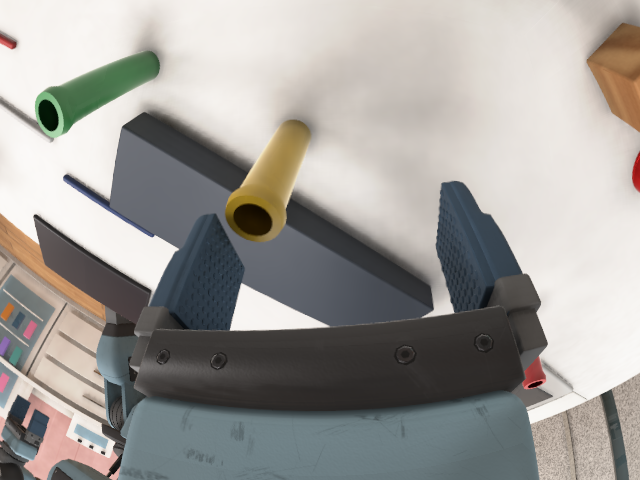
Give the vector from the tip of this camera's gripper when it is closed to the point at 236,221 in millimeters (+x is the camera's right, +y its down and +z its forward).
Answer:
(-44, -4, 6)

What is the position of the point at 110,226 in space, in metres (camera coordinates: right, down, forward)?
(-0.238, -0.015, 0.284)

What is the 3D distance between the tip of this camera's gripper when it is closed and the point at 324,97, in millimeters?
96

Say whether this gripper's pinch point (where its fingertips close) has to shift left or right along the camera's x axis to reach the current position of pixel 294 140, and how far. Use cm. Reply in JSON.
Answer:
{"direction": "left", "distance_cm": 1.9}

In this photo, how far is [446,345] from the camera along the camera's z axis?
5.8 cm

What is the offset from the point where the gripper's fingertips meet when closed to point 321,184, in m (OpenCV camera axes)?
(-0.004, -0.037, 0.089)

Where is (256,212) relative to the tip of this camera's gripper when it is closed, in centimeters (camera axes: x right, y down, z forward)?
(-3.6, -1.0, 1.6)

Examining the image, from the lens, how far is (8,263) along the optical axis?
189.9cm

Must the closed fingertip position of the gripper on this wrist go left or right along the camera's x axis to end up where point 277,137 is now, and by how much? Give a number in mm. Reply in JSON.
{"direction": "left", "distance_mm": 29}

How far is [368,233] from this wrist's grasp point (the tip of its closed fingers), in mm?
121

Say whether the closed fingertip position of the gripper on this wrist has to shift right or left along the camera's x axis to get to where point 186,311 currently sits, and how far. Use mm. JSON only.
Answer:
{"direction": "left", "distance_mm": 51}

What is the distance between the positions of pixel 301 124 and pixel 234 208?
0.294 ft

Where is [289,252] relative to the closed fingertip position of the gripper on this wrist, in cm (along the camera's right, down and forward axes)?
(-2.8, 1.4, 9.9)

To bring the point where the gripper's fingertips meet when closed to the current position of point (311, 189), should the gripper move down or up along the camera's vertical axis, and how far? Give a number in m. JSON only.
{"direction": "up", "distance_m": 0.034}

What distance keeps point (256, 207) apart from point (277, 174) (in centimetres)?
2.3

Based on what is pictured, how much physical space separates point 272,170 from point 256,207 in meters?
0.02

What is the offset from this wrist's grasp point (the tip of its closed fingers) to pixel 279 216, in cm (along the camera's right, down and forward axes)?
(-2.2, -0.6, -0.6)

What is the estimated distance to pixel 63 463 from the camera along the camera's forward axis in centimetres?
43.6

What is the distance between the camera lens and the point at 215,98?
7.14 inches

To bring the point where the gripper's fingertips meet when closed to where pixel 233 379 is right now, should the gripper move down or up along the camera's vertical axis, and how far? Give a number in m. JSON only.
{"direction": "down", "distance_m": 0.036}
